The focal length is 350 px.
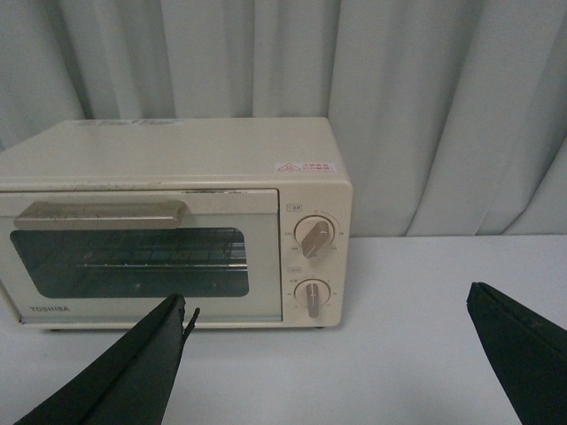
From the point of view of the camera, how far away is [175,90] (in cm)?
44.5

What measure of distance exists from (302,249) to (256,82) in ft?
0.763

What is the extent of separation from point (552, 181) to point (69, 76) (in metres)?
0.671

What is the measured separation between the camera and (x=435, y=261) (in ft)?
1.742

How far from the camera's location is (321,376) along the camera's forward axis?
366 mm

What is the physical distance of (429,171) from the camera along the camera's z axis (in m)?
0.510

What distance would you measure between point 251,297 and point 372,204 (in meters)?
0.270

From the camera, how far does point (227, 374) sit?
36.9 cm

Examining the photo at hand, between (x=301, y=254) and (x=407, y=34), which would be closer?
(x=301, y=254)

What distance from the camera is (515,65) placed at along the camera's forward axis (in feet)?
1.303

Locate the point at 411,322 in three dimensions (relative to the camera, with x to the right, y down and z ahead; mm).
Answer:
(155, 130, 429)

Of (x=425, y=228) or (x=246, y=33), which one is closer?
(x=246, y=33)

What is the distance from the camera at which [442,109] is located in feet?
1.515

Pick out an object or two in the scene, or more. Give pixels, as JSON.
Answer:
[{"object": "oven", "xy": [169, 159]}]

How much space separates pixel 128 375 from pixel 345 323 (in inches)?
15.21

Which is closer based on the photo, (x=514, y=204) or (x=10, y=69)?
(x=10, y=69)

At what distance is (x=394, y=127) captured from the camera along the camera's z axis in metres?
0.472

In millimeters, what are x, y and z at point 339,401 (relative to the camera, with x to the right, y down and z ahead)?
(54, 181, 343)
